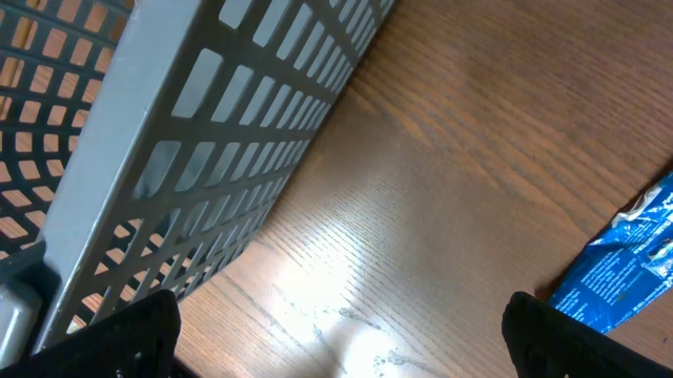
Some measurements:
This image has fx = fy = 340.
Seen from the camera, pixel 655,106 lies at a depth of 27.7cm.
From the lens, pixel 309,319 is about 37.5cm away.
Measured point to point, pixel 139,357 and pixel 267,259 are 30.3cm apart.
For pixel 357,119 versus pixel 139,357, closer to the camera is pixel 139,357.
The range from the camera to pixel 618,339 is 29.9cm.
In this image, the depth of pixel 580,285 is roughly 28.1cm.
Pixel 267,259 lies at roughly 38.2cm from the camera.
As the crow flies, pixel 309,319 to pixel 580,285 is 26.0cm.
